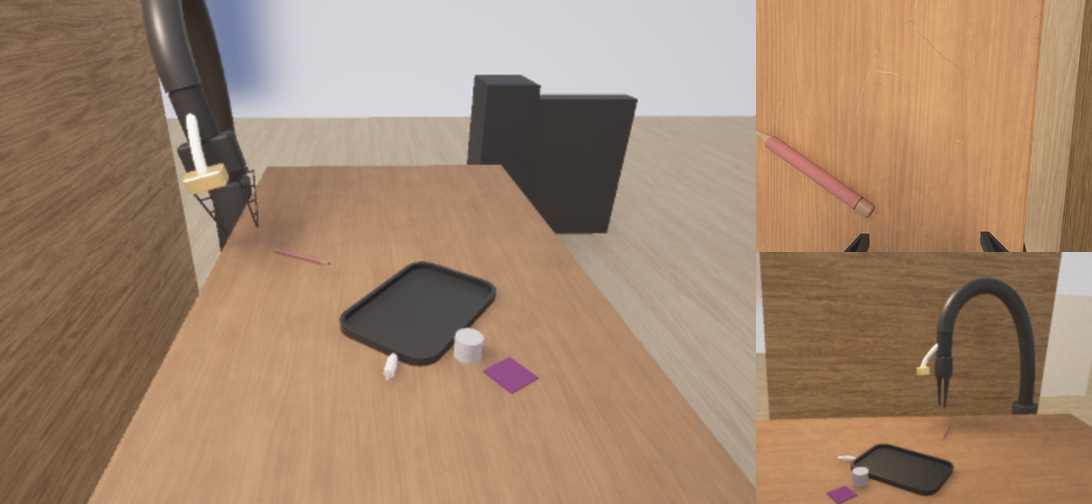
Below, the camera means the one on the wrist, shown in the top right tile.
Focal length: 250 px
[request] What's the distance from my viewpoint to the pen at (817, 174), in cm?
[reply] Somewhere near 16.4 centimeters.
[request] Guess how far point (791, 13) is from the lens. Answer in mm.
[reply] The depth is 167 millimeters.
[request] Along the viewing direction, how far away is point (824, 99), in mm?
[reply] The camera is 167 millimeters from point (824, 99).
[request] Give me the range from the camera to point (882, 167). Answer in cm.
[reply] The depth is 16.2 centimeters.
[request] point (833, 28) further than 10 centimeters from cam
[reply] Yes
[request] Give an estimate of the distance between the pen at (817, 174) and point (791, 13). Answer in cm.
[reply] Straight line: 11.1 centimeters.
